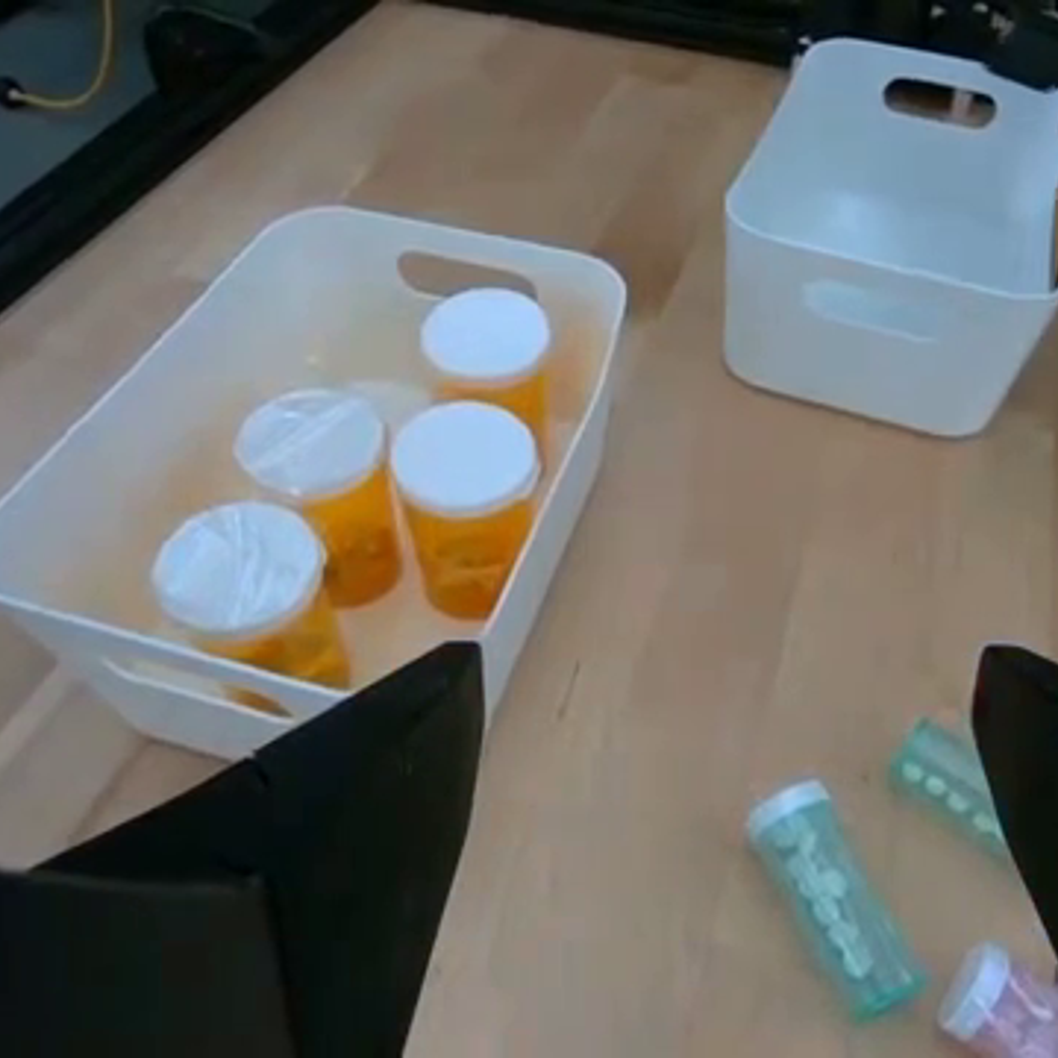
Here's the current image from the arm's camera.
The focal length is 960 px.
To centre the bottle located at (x=236, y=574) in the photo, should the bottle located at (x=236, y=574) be slid left or right, as seen from the camera?
right
Shifting the bottle located at (x=236, y=574) which way, left or right in the camera view, would widen the horizontal gap between it and the white cap located at (x=465, y=459)?
left
Which way should the white bin located at (x=889, y=207) slide to get closer to the centre of the photo, left or right?
left
